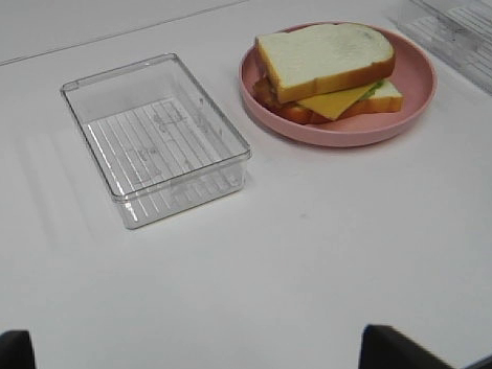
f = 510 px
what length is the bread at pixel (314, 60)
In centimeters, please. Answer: About 13.6 cm
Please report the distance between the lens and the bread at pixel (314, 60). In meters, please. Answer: About 0.542 m
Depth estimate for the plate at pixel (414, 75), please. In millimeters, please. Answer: About 576 mm
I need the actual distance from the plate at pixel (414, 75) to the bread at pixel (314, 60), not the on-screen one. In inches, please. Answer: About 4.8 in
